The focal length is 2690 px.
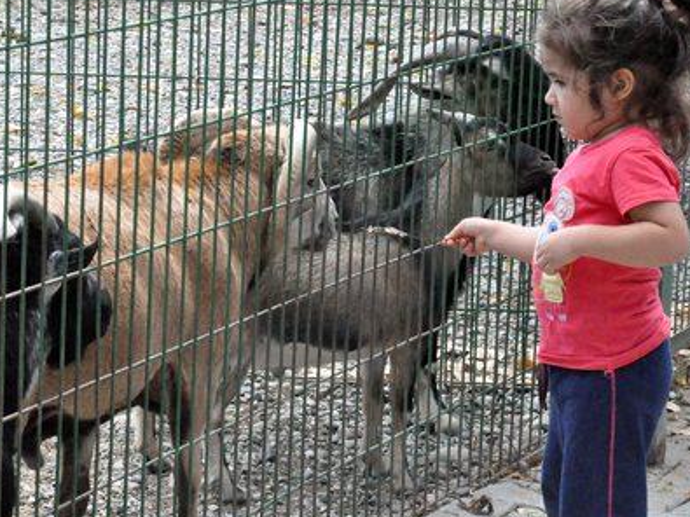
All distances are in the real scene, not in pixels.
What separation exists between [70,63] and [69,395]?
0.88 m

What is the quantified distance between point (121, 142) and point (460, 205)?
3594mm

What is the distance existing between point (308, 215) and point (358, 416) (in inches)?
46.2

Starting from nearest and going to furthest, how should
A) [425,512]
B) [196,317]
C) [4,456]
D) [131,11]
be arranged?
[4,456]
[196,317]
[425,512]
[131,11]

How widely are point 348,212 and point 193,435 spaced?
37.3 inches

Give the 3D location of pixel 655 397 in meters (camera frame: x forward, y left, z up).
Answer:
(6.82, -0.79, -0.35)

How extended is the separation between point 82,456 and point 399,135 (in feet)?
5.46

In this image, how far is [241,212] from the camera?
8004 mm

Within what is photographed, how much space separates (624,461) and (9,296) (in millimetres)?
1747

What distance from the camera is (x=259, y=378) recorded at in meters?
11.0

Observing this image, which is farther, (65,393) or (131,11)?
(131,11)

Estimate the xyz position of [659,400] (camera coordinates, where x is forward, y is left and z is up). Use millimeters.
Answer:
(6873, -800, -362)

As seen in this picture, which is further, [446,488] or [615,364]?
[446,488]

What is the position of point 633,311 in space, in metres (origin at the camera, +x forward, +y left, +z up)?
(6.72, -0.72, -0.13)

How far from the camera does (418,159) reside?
8458mm

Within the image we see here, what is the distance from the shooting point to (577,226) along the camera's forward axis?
6510mm

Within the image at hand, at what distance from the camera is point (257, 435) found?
10.6 metres

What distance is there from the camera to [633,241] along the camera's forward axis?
6.34 meters

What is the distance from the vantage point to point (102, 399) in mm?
7319

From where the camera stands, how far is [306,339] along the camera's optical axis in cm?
826

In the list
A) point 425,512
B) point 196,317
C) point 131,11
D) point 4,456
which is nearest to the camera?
point 4,456

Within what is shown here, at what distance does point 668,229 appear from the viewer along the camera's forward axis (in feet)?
20.9

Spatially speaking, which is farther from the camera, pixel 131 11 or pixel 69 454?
pixel 131 11
